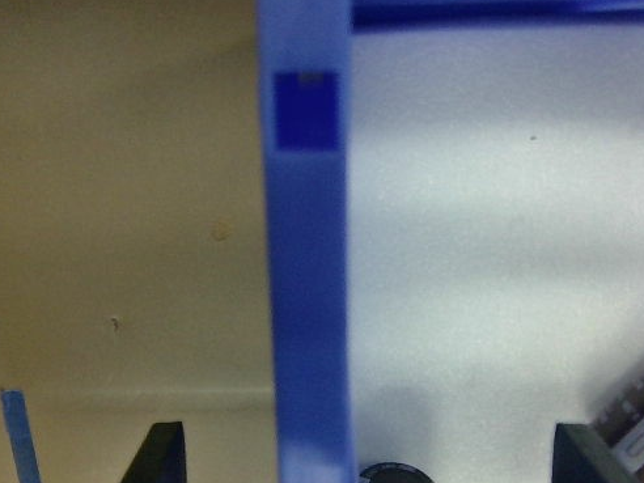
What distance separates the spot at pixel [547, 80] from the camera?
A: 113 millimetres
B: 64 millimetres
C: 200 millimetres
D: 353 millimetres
C

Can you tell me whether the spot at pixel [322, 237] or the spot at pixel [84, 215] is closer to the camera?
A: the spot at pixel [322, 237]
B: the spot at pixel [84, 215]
A

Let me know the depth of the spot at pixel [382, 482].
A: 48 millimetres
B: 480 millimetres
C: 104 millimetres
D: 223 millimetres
D

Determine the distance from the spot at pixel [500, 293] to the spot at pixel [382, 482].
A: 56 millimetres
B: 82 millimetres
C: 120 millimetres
B

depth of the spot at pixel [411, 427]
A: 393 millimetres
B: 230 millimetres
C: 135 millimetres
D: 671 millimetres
B

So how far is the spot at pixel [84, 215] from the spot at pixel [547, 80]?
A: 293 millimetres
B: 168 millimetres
B

